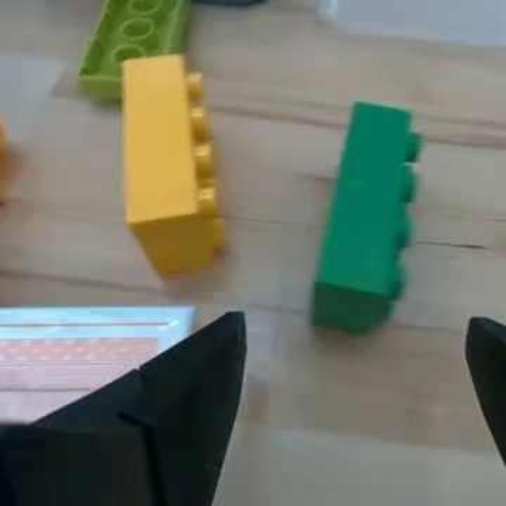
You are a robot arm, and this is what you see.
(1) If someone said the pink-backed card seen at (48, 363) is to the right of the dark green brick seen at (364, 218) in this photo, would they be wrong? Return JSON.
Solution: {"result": "yes"}
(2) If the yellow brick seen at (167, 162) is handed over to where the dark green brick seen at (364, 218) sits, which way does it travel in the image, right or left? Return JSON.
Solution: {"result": "right"}
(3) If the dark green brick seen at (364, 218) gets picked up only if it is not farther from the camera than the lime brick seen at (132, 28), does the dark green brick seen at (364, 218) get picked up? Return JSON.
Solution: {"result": "yes"}
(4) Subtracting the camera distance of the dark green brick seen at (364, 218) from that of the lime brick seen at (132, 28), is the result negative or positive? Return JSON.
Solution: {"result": "positive"}
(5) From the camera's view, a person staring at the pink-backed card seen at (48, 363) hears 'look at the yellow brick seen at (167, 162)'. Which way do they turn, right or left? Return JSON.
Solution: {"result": "right"}
